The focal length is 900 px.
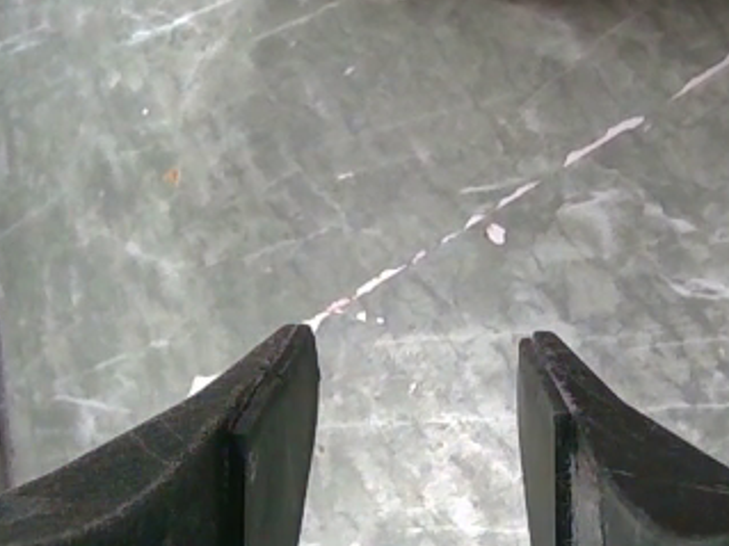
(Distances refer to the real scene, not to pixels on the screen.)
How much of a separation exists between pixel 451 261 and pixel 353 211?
5.1cm

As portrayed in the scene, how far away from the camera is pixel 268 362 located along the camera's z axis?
0.416 feet

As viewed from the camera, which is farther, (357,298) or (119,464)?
(357,298)

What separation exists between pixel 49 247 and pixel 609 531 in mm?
428

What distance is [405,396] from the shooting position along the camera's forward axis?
0.32 metres

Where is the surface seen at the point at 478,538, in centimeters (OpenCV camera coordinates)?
(3.7, 8.4, 28.8)

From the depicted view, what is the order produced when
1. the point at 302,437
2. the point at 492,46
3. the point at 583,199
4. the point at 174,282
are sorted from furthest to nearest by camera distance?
the point at 174,282
the point at 492,46
the point at 583,199
the point at 302,437

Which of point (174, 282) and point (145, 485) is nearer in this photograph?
point (145, 485)

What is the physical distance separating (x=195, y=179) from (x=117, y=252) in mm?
53

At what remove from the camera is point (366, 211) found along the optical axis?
348mm

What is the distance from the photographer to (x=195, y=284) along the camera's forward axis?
39.1 cm

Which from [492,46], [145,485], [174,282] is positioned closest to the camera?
[145,485]

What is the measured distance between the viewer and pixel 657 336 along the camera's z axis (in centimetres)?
27.0

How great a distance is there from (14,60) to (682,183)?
39.6 centimetres

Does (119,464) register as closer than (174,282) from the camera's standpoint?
Yes

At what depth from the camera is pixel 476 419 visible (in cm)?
29.9

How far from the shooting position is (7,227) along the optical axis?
0.48 meters

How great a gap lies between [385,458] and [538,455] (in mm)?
209

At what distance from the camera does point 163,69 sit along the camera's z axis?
0.44 m

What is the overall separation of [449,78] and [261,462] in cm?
25.8

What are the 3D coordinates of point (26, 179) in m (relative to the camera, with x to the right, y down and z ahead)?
(-0.175, -0.049, 0.484)

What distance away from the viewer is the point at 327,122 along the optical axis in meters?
0.37

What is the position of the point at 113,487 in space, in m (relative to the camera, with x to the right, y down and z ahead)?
(-0.023, 0.019, 0.085)
